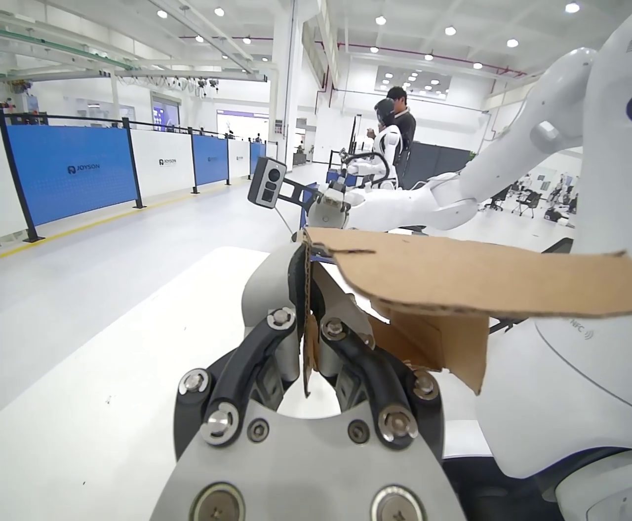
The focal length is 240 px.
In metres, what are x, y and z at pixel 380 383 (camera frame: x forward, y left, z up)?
(0.068, -0.021, -0.034)

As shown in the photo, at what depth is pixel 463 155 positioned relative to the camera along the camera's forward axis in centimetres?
481.7

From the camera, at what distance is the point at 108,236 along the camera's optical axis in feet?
7.848

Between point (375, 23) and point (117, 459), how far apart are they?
8.126m

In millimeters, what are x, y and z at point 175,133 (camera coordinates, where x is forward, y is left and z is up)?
(3696, 2130, 2140)

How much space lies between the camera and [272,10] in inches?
186.13

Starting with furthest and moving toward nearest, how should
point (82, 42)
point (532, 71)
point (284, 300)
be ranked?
1. point (532, 71)
2. point (82, 42)
3. point (284, 300)

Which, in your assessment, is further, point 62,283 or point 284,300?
point 62,283

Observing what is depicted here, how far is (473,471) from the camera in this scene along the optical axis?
24.42 inches

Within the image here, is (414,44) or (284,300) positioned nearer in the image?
(284,300)

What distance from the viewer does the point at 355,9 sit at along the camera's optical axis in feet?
16.248

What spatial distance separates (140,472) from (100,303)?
1724 mm

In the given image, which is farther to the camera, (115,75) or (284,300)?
(115,75)

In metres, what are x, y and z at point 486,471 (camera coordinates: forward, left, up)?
(0.616, -0.511, -0.587)

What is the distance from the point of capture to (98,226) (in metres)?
2.559

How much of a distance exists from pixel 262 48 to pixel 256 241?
624.6cm

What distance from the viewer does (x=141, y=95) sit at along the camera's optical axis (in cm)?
494.2

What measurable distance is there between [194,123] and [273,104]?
216.4 cm

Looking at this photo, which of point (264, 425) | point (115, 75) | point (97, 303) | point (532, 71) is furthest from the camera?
point (532, 71)

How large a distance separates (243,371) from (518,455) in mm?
427

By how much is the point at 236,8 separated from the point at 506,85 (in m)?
7.111

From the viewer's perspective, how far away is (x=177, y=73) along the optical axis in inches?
215.75

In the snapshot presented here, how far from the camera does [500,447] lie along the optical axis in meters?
0.313
